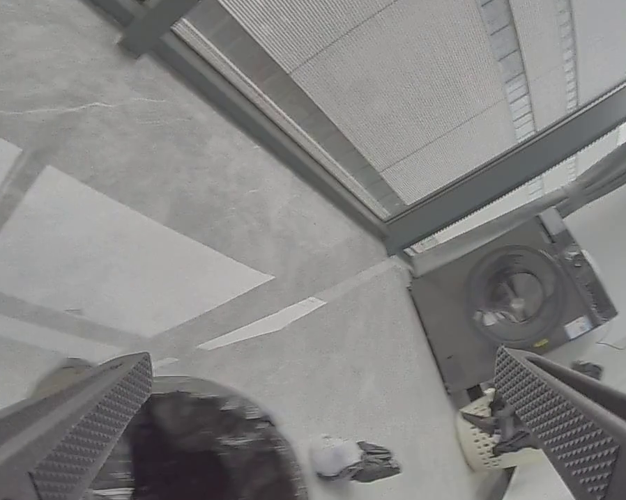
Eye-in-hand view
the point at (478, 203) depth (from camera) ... 64.3 inches
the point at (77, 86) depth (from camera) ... 21.2 inches
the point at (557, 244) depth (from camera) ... 56.8 inches
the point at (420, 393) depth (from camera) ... 52.0 inches
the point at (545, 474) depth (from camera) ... 52.0 inches
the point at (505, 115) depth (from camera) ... 53.0 inches
